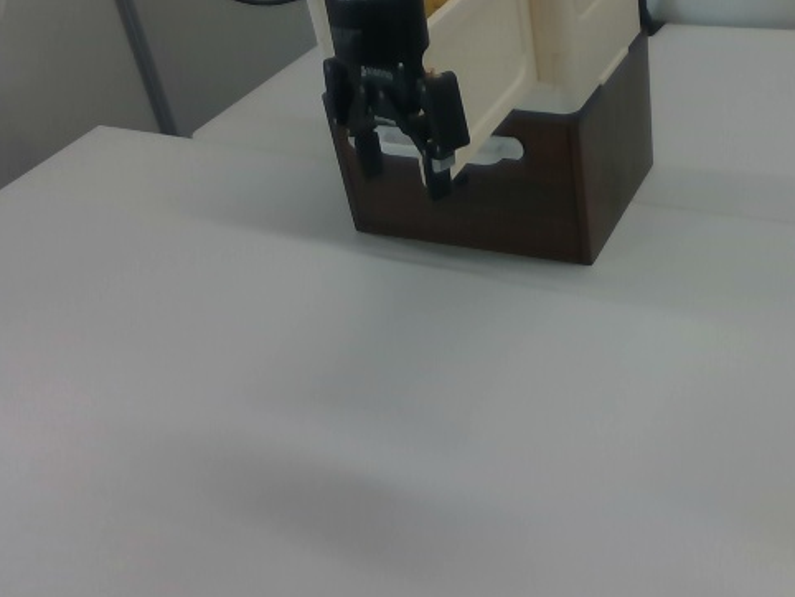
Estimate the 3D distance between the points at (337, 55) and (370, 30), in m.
0.043
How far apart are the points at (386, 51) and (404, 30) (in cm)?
2.1
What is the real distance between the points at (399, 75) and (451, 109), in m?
0.049
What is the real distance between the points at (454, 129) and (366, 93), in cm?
8.1
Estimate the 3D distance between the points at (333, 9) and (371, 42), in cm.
3.8
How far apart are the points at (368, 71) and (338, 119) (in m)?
0.073
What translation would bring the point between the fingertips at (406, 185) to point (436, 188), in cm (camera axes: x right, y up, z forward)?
2.7, -0.5, -4.2
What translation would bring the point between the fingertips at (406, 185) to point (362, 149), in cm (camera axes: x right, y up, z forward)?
-3.9, 3.2, 1.4
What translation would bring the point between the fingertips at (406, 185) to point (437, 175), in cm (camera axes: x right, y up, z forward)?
2.9, 0.5, -5.1
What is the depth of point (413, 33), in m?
0.760
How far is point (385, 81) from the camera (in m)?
0.784
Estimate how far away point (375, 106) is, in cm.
80.7
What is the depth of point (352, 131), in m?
0.845
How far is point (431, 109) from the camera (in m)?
0.752
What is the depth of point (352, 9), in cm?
74.1
